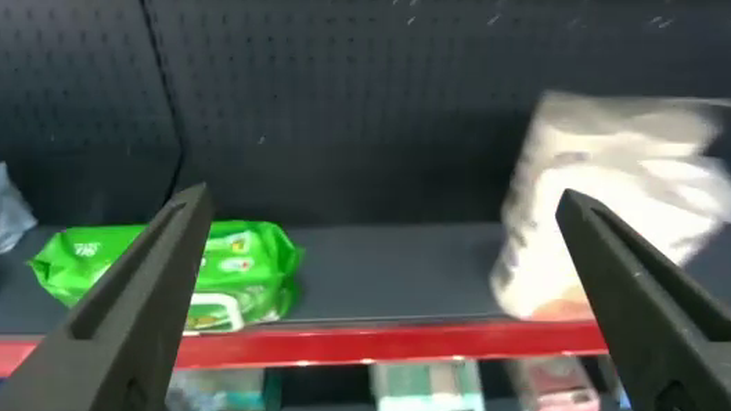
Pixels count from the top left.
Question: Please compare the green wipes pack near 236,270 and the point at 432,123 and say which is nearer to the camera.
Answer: The green wipes pack near 236,270.

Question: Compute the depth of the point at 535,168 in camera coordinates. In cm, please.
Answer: 48.7 centimeters.

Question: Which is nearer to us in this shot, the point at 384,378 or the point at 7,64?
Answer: The point at 7,64.

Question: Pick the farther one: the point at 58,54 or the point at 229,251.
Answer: The point at 58,54.

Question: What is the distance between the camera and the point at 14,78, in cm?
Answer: 57.1 centimeters.

